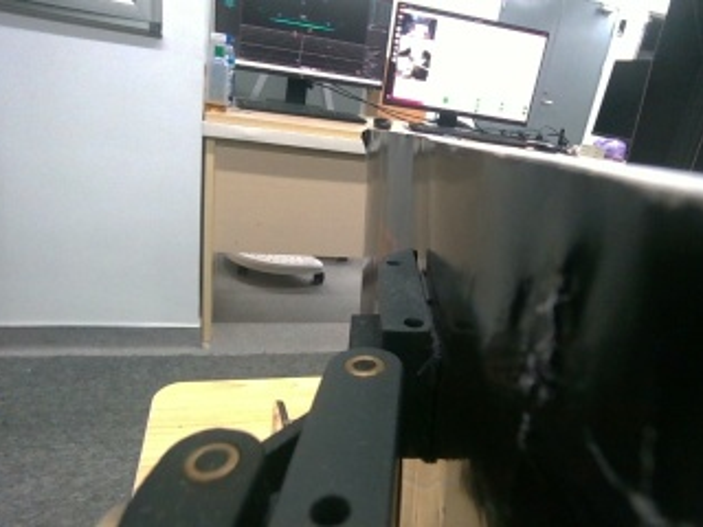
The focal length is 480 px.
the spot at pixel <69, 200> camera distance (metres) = 1.37
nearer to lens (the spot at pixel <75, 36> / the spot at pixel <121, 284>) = spot at pixel <75, 36>
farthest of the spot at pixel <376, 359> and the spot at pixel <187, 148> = spot at pixel <187, 148>
